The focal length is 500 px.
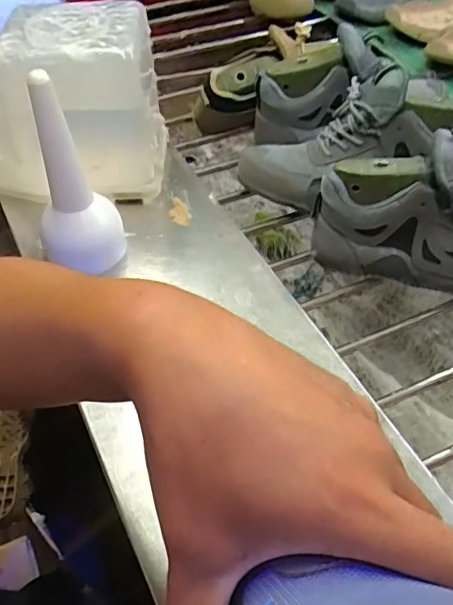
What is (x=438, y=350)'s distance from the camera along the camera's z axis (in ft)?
2.210

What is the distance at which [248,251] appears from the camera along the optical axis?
22.62 inches

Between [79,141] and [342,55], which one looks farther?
[342,55]

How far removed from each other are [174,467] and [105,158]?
0.486m

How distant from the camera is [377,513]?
15.3cm

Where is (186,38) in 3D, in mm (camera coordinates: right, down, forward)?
(-79, -486, 1020)

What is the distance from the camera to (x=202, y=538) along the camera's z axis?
0.525ft

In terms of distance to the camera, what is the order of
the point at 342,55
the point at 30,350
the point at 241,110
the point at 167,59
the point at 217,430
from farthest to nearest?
the point at 167,59
the point at 241,110
the point at 342,55
the point at 30,350
the point at 217,430

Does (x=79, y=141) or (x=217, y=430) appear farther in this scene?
(x=79, y=141)

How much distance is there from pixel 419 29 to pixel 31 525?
1077 mm

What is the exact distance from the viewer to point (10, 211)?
650 millimetres

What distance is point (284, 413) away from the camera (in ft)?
0.548

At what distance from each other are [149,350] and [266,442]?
0.175 ft

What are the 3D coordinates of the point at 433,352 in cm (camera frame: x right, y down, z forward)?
(28.0, 7.2, 68.0)

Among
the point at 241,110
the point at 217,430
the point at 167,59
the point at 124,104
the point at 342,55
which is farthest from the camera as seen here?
the point at 167,59

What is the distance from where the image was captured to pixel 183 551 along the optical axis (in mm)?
163

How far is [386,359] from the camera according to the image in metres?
0.746

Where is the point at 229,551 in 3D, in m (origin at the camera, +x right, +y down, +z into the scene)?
(0.001, 0.088, 0.163)

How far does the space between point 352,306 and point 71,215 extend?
0.467m

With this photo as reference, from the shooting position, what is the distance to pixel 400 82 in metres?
0.603

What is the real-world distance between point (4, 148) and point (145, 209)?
0.173 meters

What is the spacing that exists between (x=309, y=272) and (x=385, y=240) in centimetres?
31.4
